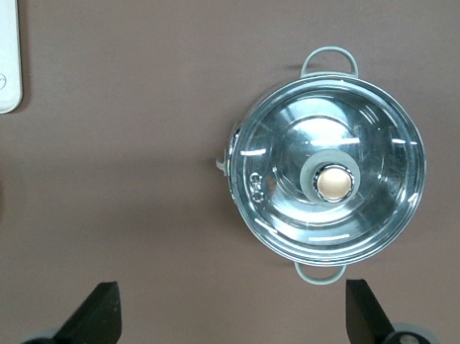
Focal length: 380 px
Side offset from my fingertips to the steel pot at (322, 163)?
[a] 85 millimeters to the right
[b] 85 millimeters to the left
[a]
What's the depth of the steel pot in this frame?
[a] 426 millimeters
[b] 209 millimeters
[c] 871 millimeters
[a]
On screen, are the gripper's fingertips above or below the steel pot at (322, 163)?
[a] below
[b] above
[a]
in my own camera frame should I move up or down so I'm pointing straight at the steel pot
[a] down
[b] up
[b]
